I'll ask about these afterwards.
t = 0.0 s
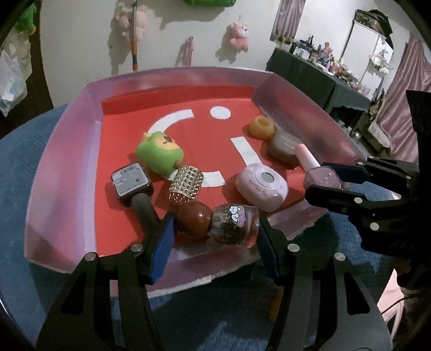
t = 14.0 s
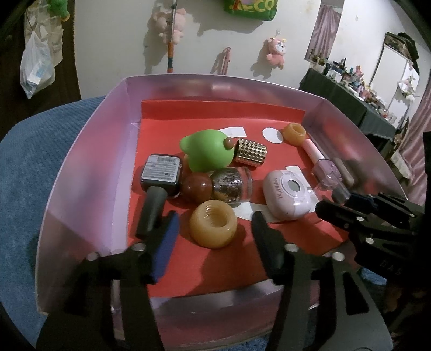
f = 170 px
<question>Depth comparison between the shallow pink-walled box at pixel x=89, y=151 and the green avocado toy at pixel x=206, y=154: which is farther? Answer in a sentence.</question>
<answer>Of the shallow pink-walled box at pixel x=89, y=151 and the green avocado toy at pixel x=206, y=154, the more distant from the viewpoint is the green avocado toy.</answer>
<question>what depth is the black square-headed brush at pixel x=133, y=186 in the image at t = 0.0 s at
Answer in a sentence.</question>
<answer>Measured from the camera, the black square-headed brush at pixel x=133, y=186 in the image at t = 0.0 s is 127 mm away.</answer>
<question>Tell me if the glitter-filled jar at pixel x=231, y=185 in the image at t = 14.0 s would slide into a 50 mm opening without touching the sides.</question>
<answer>yep</answer>
